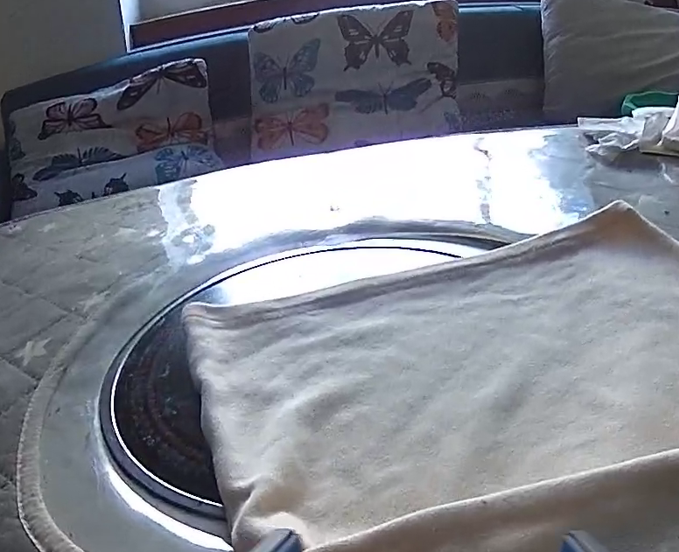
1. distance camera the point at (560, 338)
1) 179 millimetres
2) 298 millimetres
2) 298 millimetres
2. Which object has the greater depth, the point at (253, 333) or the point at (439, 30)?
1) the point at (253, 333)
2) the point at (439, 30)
2) the point at (439, 30)
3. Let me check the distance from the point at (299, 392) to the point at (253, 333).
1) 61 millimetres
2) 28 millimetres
1) 61 millimetres
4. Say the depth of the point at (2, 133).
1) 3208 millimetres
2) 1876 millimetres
2) 1876 millimetres
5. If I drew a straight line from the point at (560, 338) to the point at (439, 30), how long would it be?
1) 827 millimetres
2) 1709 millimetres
2) 1709 millimetres
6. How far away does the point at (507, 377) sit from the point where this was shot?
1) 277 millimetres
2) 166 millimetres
1) 277 millimetres
